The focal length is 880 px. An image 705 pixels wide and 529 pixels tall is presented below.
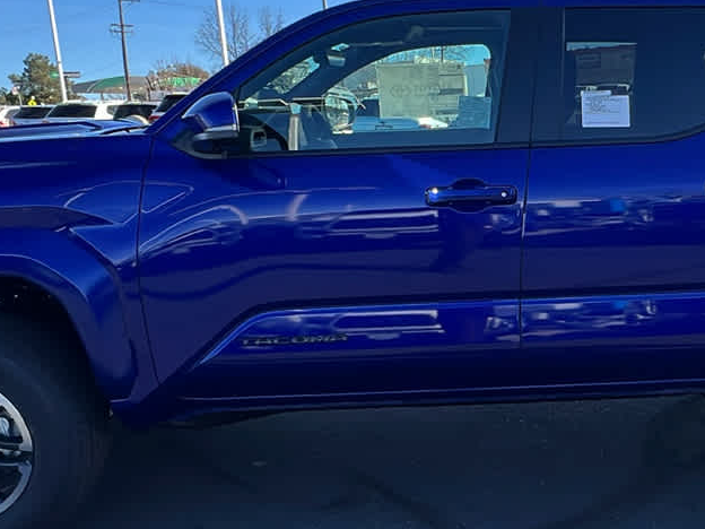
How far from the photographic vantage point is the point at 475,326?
122 inches

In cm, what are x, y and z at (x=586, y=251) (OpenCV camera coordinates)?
(83, -5, 301)

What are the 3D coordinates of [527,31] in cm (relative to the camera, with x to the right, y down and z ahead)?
(65, -87, 321)

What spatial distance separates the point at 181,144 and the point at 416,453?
1790 millimetres

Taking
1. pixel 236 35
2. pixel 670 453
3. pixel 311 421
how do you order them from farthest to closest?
pixel 236 35 → pixel 311 421 → pixel 670 453

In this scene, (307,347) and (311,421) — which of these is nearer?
(307,347)

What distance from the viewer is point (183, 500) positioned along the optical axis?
3.86m

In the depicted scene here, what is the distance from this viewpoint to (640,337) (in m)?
3.04

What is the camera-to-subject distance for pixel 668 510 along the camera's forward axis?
3265mm

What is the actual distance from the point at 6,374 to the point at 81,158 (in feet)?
2.56

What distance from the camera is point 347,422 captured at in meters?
4.61

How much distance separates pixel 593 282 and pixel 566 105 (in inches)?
25.8

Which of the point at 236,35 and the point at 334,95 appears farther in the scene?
the point at 236,35

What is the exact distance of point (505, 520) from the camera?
11.0 feet

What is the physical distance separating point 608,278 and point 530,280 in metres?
0.28

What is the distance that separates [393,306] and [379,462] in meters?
1.17

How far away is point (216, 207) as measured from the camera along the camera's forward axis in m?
3.15

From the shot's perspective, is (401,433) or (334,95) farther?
(401,433)

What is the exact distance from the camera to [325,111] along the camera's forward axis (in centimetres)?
329

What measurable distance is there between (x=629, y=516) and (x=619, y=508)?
8cm

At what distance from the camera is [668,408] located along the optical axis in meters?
4.32

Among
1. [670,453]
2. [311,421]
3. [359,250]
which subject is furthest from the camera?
[311,421]

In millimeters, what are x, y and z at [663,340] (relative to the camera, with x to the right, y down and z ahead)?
(1125, 278, 3042)
